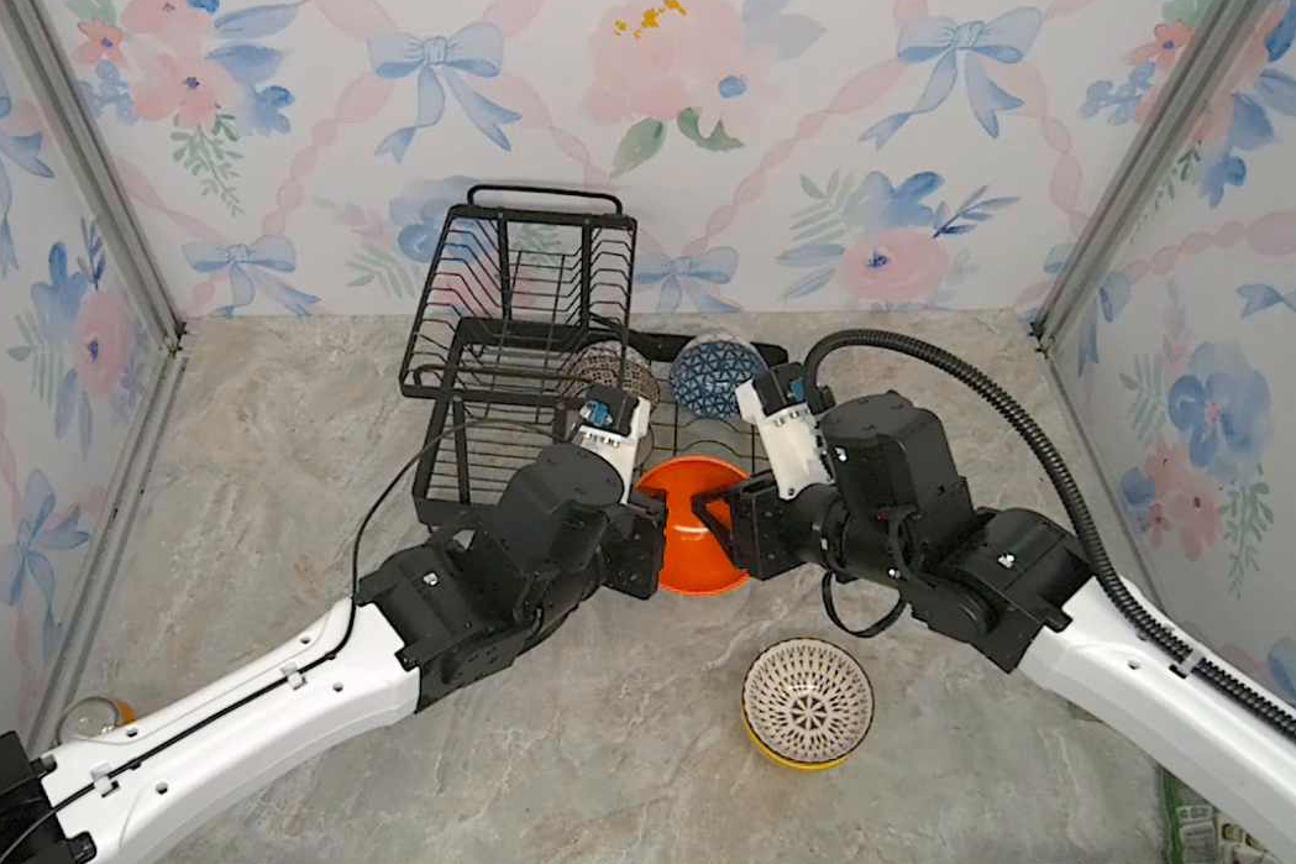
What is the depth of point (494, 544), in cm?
54.8
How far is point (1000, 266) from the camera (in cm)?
119.5
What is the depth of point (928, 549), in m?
0.55
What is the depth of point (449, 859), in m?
0.81
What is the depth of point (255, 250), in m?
1.18
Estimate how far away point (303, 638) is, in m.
0.50
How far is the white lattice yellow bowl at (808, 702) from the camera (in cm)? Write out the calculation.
Endpoints: (738, 702), (877, 702)
True size ≈ 12.4 cm
Size in the image = 877 - 738 = 139 px
Focal length ≈ 920 px
Depth = focal length · true size / size in the image = 920 · 12.4 / 139 = 82.1 cm
